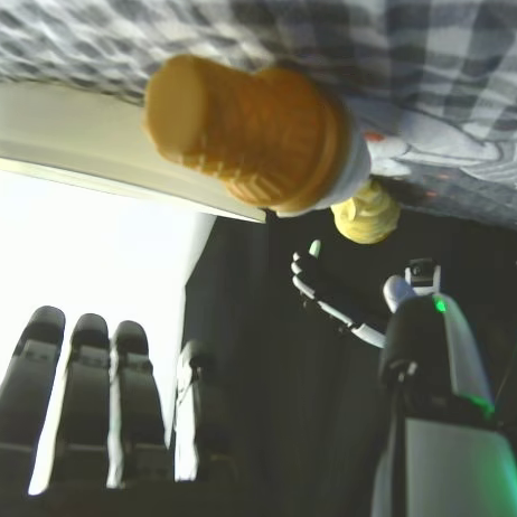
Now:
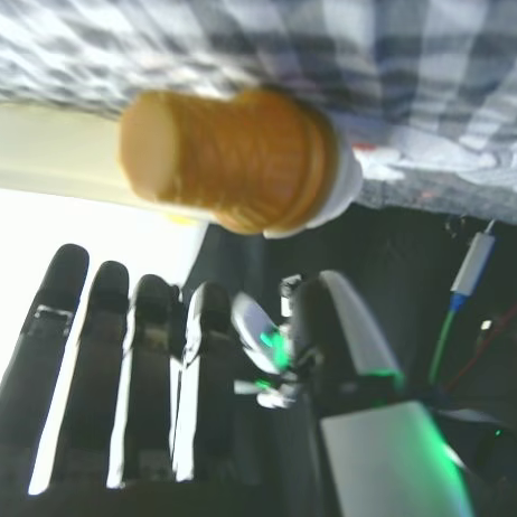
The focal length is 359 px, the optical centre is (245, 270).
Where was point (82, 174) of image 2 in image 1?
[98, 151]
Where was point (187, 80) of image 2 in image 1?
[208, 55]
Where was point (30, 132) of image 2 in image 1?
[50, 110]
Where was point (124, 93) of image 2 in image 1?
[146, 71]
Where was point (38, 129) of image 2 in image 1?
[58, 107]
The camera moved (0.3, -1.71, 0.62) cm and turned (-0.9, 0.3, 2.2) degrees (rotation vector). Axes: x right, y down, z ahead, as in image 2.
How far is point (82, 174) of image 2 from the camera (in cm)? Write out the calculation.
Same point in image 1: (98, 151)
Lens distortion: small
Corrected for the turn = (98, 151) rotated by (0.9, -0.3, -2.2) degrees = (90, 150)
Shift in y = 150 - 174 = -24 px
Pixels from centre = 150 - 270 = -120 px
Depth = (focal length * move down - pixels from centre * move ahead) / shift = (359 * (-1.71) - (-120) * 0.62) / (-24) = (-613.89 - (-74.4)) / (-24) = -539.49 / (-24) = 22.5 cm
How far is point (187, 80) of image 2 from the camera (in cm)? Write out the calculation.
Same point in image 1: (208, 55)
Lens distortion: small
Corrected for the turn = (208, 55) rotated by (0.9, -0.3, -2.2) degrees = (197, 49)
Shift in y = 49 - 80 = -31 px
Pixels from centre = 49 - 270 = -221 px
Depth = (focal length * move down - pixels from centre * move ahead) / shift = (359 * (-1.71) - (-221) * 0.62) / (-31) = (-613.89 - (-137.02)) / (-31) = -476.87 / (-31) = 15.4 cm
